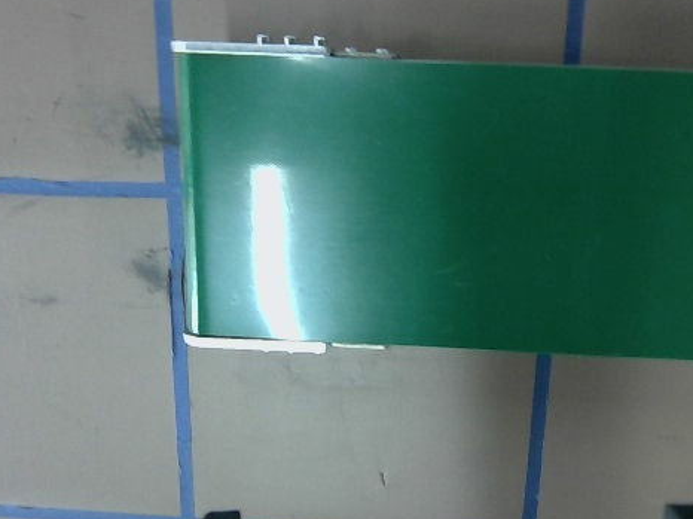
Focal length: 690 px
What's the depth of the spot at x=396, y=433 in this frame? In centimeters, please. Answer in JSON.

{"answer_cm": 46.5}

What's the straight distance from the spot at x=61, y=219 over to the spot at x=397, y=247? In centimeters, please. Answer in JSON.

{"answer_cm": 23.0}

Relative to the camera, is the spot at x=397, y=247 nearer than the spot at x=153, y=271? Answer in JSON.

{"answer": true}

